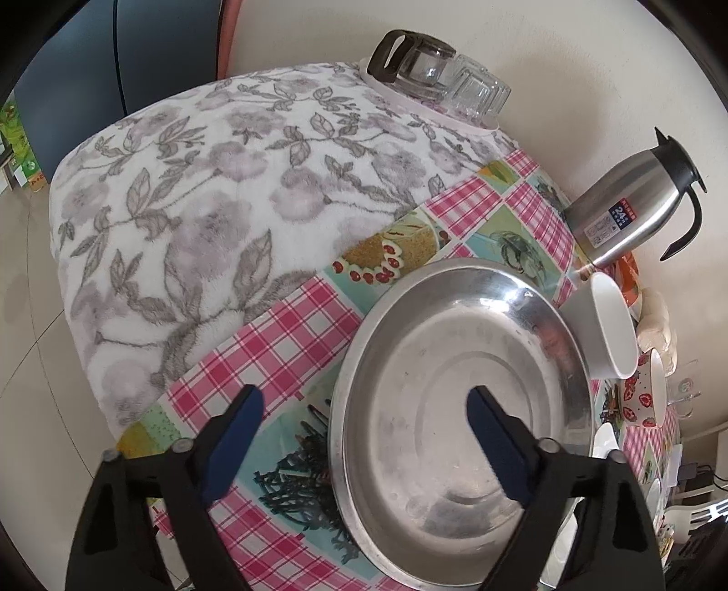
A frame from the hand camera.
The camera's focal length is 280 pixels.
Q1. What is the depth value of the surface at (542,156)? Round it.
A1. About 42cm from the camera.

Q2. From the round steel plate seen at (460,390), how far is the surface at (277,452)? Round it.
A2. approx 13cm

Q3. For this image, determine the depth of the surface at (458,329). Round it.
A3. The camera is 20cm from the surface at (458,329).

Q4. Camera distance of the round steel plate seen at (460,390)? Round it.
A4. That's 18cm.

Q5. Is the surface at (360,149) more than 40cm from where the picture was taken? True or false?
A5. false

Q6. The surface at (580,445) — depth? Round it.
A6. Estimated at 17cm.

